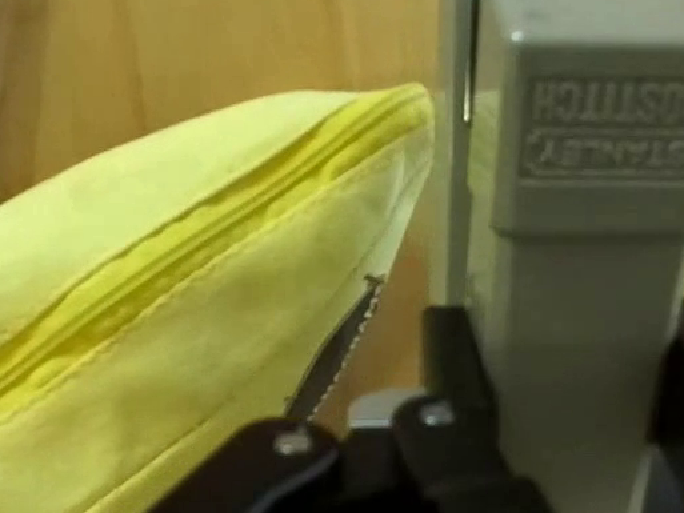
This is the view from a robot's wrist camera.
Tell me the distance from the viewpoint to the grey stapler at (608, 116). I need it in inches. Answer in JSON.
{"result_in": 5.0}
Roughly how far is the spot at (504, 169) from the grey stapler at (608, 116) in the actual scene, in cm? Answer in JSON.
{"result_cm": 1.5}
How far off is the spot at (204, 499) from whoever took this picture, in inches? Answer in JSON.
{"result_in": 4.2}
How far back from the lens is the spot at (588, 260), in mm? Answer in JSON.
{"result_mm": 139}
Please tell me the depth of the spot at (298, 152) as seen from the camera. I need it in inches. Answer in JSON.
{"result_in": 8.0}
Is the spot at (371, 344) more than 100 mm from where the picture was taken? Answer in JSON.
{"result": true}
